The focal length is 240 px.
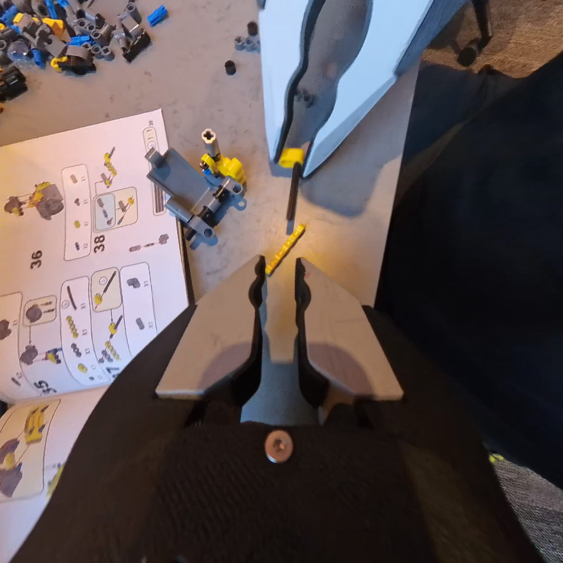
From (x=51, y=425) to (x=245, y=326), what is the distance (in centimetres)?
14.6

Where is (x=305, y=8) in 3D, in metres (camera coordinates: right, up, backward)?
(0.011, 0.117, -0.101)

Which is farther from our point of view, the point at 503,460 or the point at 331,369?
the point at 503,460

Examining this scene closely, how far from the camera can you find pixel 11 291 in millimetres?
150

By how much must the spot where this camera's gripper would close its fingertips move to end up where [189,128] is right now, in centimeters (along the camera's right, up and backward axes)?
(-6.5, 9.4, -1.6)

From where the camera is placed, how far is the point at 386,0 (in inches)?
3.72

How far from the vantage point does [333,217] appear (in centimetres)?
15.8

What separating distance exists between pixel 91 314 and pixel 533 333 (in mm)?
264

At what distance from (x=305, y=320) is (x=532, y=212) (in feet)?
0.552

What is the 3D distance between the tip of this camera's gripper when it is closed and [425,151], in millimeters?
232

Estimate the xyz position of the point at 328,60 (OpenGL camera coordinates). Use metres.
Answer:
(0.034, 0.158, -0.169)

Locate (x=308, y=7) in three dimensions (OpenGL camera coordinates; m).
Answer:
(0.011, 0.117, -0.101)

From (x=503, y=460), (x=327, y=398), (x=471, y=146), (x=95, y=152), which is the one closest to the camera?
(x=327, y=398)

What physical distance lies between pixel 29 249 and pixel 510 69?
1430 mm

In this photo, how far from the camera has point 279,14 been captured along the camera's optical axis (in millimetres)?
105

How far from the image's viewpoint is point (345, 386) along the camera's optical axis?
6.5 centimetres

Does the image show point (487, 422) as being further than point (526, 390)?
Yes

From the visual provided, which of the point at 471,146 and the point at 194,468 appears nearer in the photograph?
the point at 194,468

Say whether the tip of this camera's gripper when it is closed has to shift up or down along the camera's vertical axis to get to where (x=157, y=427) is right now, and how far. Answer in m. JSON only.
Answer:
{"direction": "down", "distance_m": 0.050}

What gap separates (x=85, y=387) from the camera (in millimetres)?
148

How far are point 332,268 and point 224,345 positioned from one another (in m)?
0.098

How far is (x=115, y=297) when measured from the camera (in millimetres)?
144

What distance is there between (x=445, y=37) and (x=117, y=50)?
1.268 m

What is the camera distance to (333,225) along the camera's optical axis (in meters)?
0.157

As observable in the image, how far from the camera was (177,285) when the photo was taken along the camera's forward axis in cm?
14.4

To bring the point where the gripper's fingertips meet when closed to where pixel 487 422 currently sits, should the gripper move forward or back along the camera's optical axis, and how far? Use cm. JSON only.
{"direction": "forward", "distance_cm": 3.0}

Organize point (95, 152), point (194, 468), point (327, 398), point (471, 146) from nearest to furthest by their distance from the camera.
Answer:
point (194, 468) → point (327, 398) → point (95, 152) → point (471, 146)
